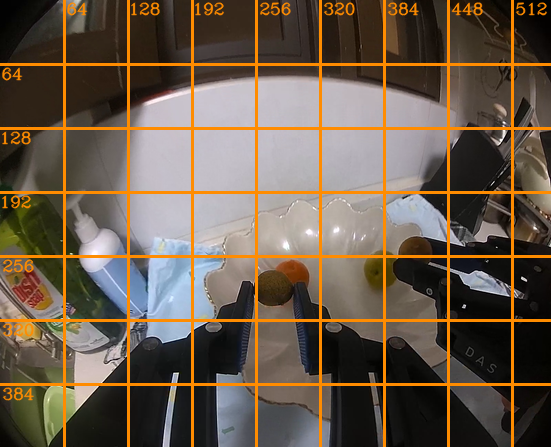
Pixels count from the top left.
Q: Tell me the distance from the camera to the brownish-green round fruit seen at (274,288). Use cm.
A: 11.4 cm
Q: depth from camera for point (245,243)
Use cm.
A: 26.5 cm
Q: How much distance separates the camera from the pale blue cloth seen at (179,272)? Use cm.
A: 27.2 cm
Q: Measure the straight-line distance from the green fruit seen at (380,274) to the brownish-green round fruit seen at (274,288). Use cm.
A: 17.6 cm
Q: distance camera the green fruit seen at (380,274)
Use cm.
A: 23.1 cm
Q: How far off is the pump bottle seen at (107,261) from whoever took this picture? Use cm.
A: 17.6 cm
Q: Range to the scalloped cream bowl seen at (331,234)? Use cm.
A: 30.4 cm
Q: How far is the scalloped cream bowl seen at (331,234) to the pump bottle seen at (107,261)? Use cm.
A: 29.6 cm
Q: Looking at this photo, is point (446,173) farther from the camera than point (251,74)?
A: yes
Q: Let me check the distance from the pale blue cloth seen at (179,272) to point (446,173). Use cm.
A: 53.1 cm
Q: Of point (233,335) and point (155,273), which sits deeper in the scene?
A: point (155,273)
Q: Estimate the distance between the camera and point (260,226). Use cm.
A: 28.3 cm
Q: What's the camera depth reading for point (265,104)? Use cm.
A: 21.7 cm
